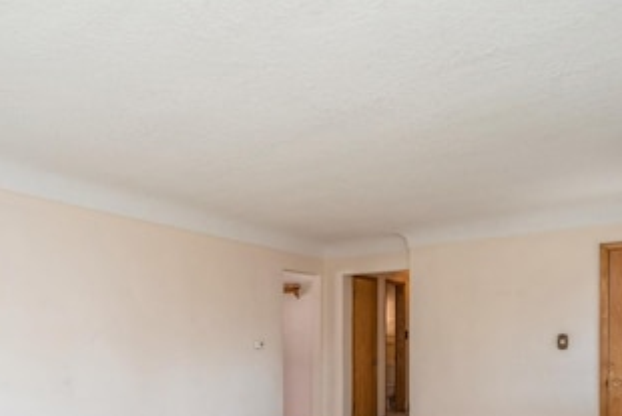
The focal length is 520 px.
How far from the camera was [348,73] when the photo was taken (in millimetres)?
2328

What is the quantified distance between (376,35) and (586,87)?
3.58 feet

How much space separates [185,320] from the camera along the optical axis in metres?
4.61

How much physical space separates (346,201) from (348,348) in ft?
8.84

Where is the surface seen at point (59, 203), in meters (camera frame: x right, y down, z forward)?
(-1.84, -0.02, 3.69)

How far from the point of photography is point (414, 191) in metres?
4.24

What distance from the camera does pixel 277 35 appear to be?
6.64 feet

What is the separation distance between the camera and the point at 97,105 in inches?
102

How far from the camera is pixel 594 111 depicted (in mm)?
2787

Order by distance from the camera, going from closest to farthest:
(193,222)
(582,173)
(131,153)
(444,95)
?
(444,95) < (131,153) < (582,173) < (193,222)

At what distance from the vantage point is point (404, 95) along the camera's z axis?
2.54 meters

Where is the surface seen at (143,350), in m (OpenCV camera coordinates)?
(-1.41, 1.20, 4.15)

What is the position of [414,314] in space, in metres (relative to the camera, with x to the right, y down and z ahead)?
(1.11, 1.18, 5.68)

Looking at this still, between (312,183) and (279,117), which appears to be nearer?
(279,117)

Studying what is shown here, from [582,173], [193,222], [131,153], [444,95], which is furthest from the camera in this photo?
[193,222]

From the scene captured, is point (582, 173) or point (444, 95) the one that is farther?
point (582, 173)

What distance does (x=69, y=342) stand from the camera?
359 cm

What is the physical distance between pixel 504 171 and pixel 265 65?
2.19 meters

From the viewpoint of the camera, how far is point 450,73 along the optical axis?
92.6 inches

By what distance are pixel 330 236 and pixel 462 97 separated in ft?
11.9

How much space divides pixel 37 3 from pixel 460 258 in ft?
15.0

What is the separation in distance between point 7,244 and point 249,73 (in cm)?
218
